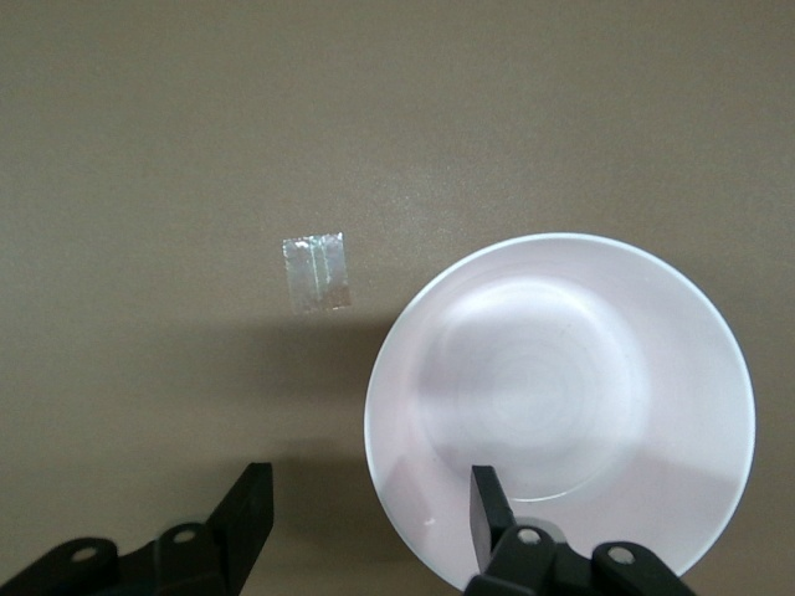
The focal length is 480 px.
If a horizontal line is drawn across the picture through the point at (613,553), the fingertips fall above it.
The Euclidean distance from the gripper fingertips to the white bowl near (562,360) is 0.087 m.
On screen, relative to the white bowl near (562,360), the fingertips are lower.
